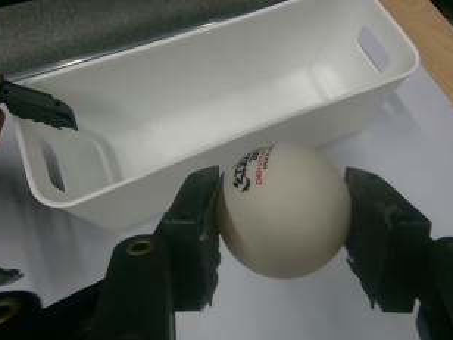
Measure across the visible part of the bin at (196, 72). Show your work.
True size: about 27.6 cm
Edge pixels: (24, 164), (418, 55)
Size in the image = sqrt((418 - 24)^2 + (164 - 55)^2) = 409 px
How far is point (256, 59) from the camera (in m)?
0.292
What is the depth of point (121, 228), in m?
0.272
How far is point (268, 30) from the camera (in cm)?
26.6
